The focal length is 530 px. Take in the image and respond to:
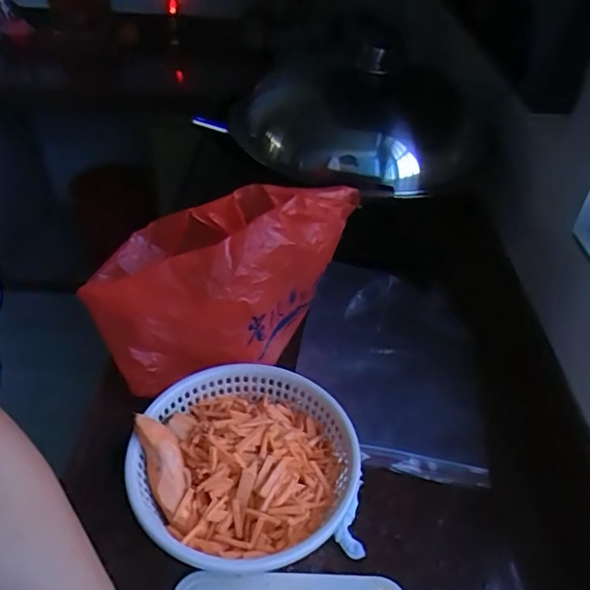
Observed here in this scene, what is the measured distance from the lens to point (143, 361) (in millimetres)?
614

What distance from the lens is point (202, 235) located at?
0.64 meters

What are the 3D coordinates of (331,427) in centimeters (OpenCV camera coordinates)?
(3.9, 13.9, 55.4)

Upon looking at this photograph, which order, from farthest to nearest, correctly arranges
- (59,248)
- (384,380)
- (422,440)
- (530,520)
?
(59,248) → (384,380) → (422,440) → (530,520)

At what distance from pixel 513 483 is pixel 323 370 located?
25.8 cm

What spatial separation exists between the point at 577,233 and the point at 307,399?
374 millimetres

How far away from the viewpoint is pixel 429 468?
0.60 meters

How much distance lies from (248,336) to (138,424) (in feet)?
0.55

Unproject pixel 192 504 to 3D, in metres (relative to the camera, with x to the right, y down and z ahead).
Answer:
(-0.096, 0.197, 0.494)

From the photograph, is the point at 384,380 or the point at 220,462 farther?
the point at 384,380

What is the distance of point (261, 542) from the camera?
475 millimetres

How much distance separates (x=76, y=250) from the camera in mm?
2091

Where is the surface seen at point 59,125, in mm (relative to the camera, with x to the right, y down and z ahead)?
(-832, -600, 1858)

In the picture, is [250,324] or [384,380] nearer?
[250,324]

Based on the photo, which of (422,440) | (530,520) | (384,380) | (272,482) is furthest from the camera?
(384,380)

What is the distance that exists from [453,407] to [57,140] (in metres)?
1.77

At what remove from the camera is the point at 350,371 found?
0.69m

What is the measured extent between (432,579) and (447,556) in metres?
0.03

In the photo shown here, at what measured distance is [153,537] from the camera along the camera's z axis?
44.4cm

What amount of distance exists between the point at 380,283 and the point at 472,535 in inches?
15.56

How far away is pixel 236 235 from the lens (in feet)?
1.93

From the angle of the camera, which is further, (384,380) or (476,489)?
(384,380)

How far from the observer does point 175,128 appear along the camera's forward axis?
1.61 metres
